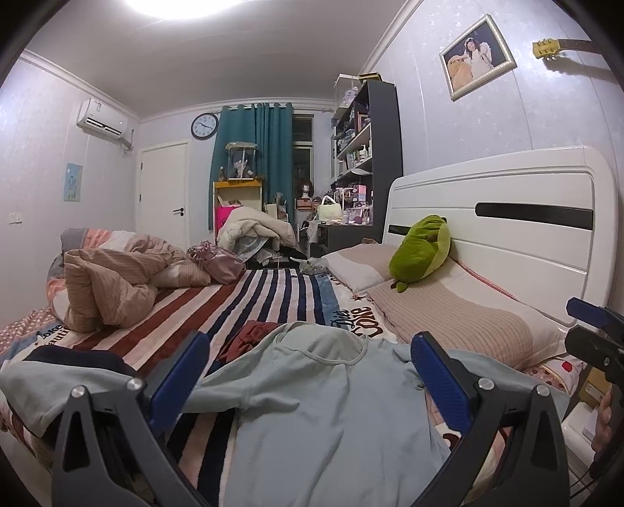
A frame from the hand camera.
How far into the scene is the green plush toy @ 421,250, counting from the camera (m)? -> 0.811
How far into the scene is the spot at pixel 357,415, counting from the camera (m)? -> 0.358
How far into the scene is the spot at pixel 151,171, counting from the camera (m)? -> 2.748
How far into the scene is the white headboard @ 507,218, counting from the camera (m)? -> 0.616
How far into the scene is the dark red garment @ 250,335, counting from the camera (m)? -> 0.556
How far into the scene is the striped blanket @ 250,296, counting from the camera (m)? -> 1.032
